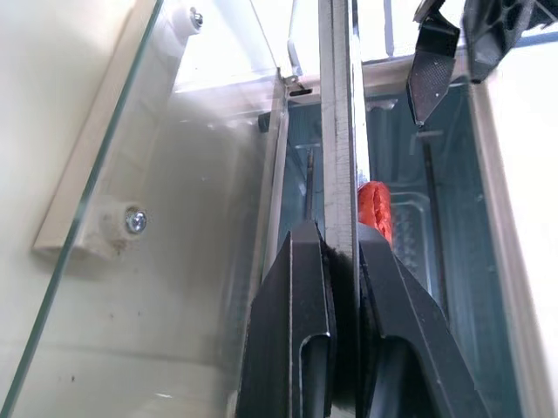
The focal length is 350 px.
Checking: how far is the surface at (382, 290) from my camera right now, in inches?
About 2.5 inches.
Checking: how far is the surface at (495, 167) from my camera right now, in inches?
About 7.5 inches.
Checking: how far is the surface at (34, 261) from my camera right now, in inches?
About 4.9 inches.
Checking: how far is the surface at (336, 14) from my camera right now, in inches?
About 3.2 inches.
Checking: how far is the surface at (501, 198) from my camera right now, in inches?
About 7.3 inches.
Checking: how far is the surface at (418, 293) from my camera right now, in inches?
About 2.5 inches.
